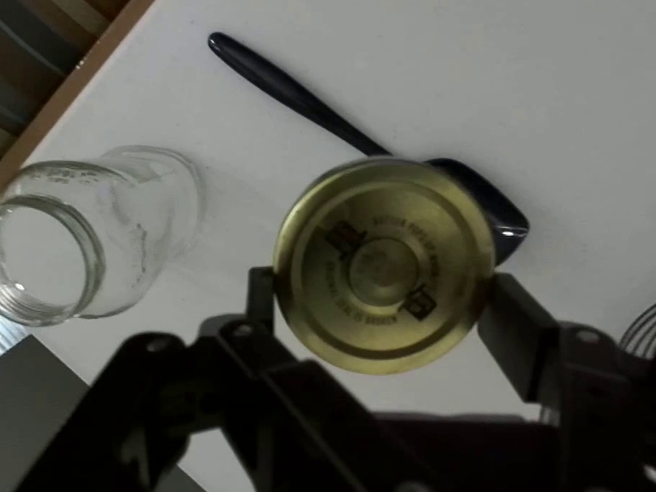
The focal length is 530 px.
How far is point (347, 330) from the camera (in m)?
0.164
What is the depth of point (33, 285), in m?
0.230
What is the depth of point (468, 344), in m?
0.402
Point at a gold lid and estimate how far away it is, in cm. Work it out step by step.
Pixel: (385, 257)
Opposite edges: (360, 372), (405, 159)
Size in pixels = √((405 - 360)² + (372 - 159)²) = 218 px
Physical size ≈ 6.6 cm
Depth = focal length · physical size / size in pixels = 530 · 6.6 / 218 = 16.0 cm
